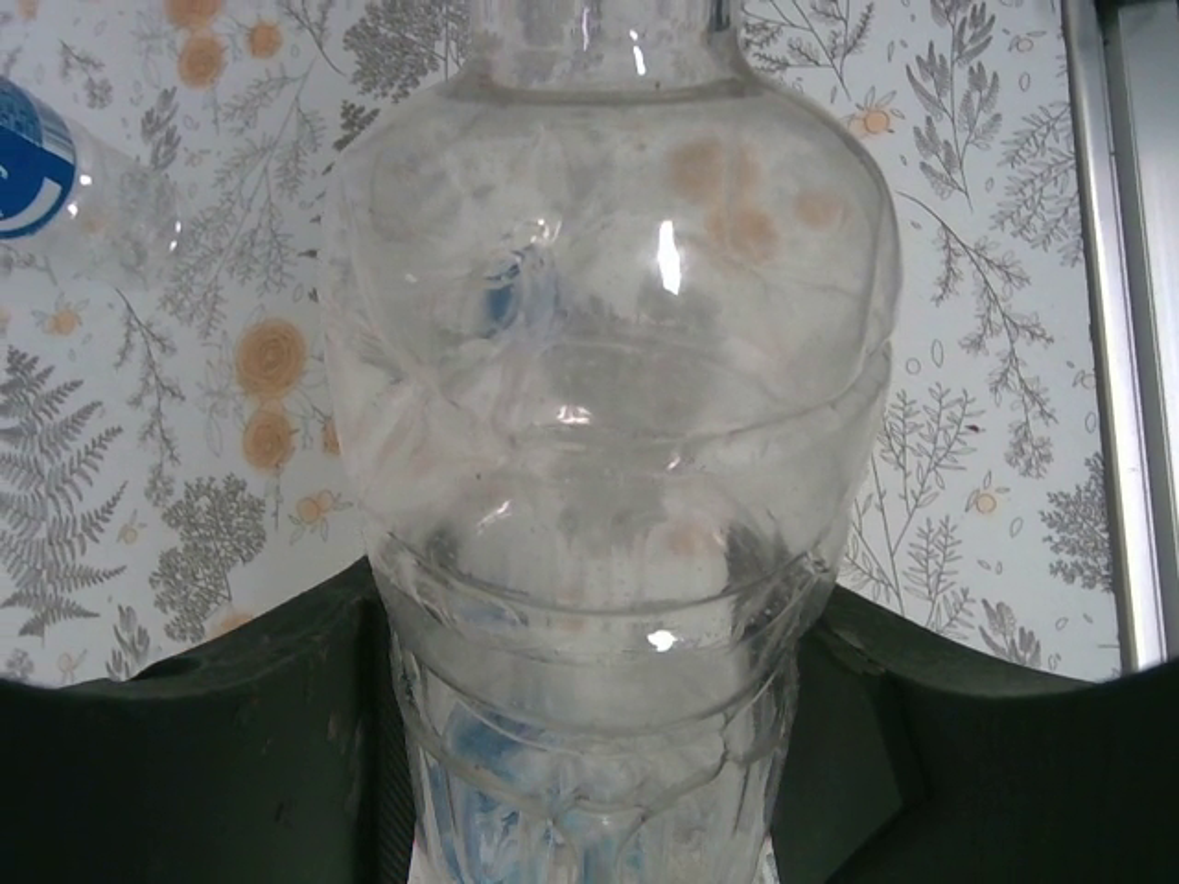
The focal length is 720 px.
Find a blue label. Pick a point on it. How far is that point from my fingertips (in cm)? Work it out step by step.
Where the fingertips would meet: pixel (588, 534), depth ≈ 14.9 cm
Blue label: pixel (34, 137), depth ≈ 29.2 cm
Ahead = object depth - fingertip depth = 29.2 - 14.9 = 14.3 cm
Right of the fingertips ≈ -22.5 cm
Down from the fingertips ≈ -14.4 cm
Straight-line distance = √(ahead² + right² + down²) = √(14.3² + (-22.5)² + (-14.4)²) = 30.3 cm
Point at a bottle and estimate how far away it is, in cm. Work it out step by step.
Pixel: (612, 277)
Opposite edges: (341, 442), (870, 442)
Size in pixels = 870 - 341 = 529 px
True size ≈ 24.3 cm
Depth = focal length · true size / size in pixels = 720 · 24.3 / 529 = 33.1 cm
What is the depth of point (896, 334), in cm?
30.5
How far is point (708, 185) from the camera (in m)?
0.348
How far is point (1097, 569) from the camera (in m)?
0.280
